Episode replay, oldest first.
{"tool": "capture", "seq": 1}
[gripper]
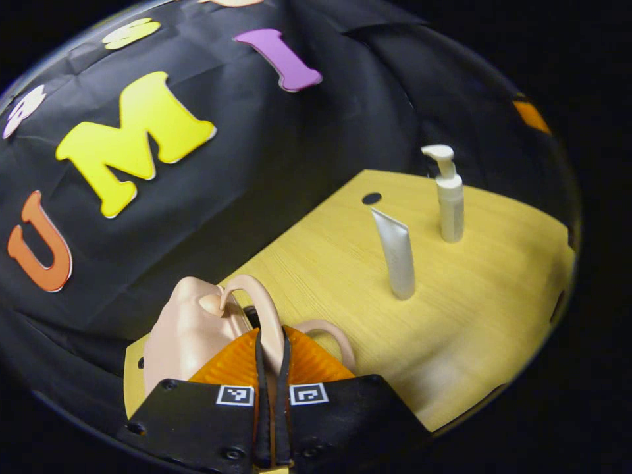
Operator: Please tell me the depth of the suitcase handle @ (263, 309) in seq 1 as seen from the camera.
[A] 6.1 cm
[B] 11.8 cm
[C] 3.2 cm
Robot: B
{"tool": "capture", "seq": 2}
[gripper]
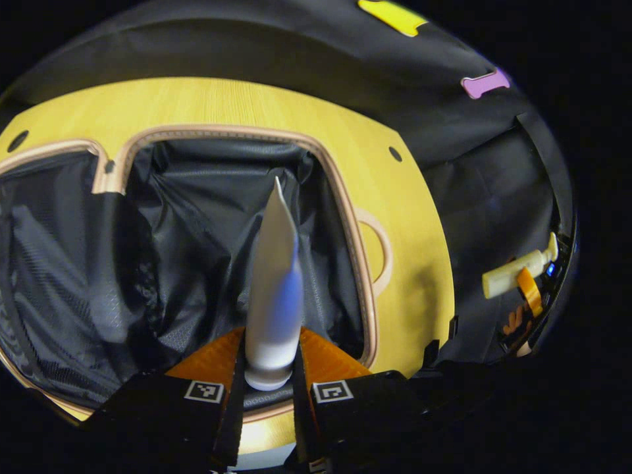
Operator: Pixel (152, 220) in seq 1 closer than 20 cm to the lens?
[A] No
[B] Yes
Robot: A
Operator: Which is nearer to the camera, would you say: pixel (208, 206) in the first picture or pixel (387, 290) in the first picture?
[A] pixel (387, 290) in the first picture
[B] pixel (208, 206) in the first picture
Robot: A
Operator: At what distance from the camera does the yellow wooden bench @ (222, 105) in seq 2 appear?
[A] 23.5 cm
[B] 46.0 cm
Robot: A
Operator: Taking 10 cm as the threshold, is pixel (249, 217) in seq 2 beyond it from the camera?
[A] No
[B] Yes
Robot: B
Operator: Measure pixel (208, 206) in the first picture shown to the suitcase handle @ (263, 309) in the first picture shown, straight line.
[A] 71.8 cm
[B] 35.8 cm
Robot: B
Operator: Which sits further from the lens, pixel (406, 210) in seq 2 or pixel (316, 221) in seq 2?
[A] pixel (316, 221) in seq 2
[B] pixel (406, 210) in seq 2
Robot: B
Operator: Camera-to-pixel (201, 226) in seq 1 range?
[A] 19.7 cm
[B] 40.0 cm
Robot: B
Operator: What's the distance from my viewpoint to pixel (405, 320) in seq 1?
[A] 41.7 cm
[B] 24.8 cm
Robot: B
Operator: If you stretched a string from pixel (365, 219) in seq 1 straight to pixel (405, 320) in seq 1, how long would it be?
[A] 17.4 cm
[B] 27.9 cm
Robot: B
